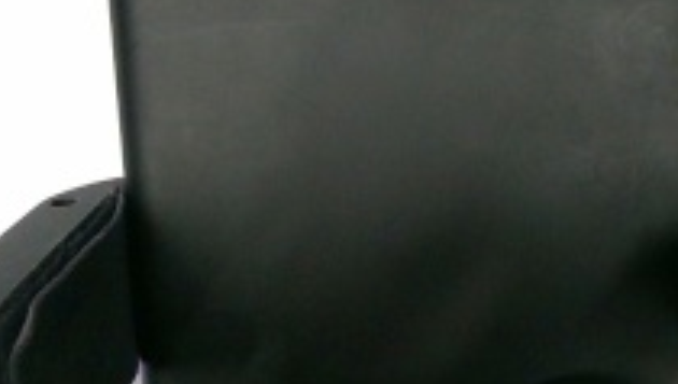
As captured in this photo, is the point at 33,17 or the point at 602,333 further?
the point at 33,17

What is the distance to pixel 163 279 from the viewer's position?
85 millimetres

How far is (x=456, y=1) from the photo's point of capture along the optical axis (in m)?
0.08

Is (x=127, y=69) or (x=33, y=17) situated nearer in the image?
(x=127, y=69)

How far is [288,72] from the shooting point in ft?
0.26

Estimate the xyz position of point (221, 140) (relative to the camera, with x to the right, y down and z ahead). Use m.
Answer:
(-0.013, -0.006, 0.080)

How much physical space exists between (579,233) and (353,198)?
0.089 feet

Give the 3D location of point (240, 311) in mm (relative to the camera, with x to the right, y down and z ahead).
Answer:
(-12, 14, 84)

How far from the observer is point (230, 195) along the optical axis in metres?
0.08

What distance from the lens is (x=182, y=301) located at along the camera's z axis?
8.5cm

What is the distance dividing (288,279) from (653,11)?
0.05 meters

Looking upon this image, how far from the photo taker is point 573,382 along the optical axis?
3.41 inches

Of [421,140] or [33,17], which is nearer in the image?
[421,140]

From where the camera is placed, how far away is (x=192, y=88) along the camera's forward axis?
7.9 centimetres

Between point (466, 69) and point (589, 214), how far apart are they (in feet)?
0.07

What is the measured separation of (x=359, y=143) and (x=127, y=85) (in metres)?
0.03

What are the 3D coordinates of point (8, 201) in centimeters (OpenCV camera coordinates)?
(-5.7, 0.2, 12.5)

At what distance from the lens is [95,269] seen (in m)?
0.08

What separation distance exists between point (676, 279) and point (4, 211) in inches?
4.26

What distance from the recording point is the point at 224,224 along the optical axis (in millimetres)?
82

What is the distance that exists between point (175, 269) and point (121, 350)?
0.040 ft
